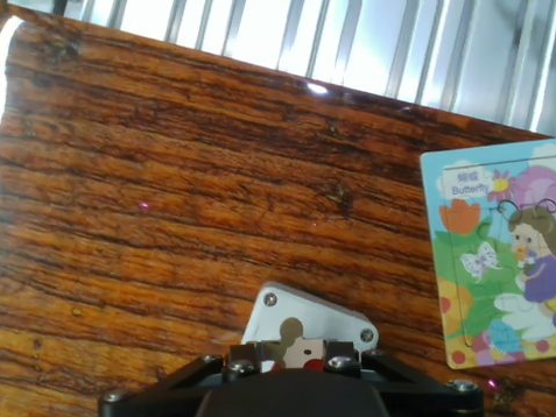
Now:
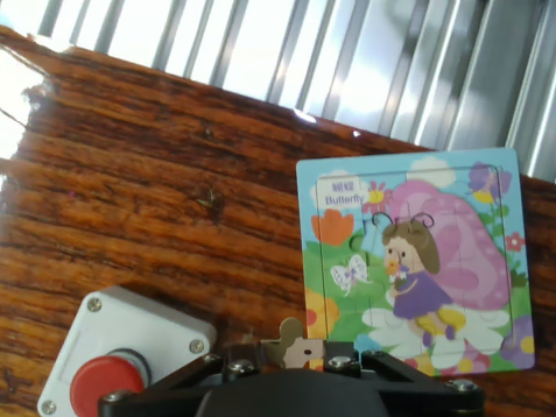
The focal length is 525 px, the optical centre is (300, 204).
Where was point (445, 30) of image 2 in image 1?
[552, 22]
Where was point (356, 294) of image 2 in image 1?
[487, 280]
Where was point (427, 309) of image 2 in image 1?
[555, 291]
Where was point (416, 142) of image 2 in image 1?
[533, 130]
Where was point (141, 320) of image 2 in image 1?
[315, 311]
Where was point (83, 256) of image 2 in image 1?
[224, 255]
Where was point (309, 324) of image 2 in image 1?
[443, 311]
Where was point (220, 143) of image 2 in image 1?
[345, 140]
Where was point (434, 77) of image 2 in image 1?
[544, 67]
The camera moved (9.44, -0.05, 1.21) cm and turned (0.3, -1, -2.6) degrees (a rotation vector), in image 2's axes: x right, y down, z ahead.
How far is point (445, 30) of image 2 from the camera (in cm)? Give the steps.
Match in image 1: (552, 22)
Lens distortion: small
With the camera's turn undone = (552, 22) rotated by (-0.3, 1, 2.6) degrees = (571, 35)
Shift in x = 571 - 445 = 126 px
Pixels from centre = 571 - 300 = 271 px
Depth = (focal length × move right - pixels from centre × move ahead) / shift = (525 × 9.44 - 271 × 1.21) / 126 = (4956 - 327.91) / 126 = 4628.09 / 126 = 36.7 cm
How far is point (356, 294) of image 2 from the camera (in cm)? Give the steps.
Match in image 1: (487, 280)
Lens distortion: small
With the camera's turn undone = (487, 280) rotated by (-0.3, 1, 2.6) degrees = (494, 292)
Shift in x = 494 - 356 = 138 px
Pixels from centre = 494 - 300 = 194 px
Depth = (focal length × move right - pixels from centre × move ahead) / shift = (525 × 9.44 - 194 × 1.21) / 138 = (4956 - 234.74) / 138 = 4721.26 / 138 = 34.2 cm
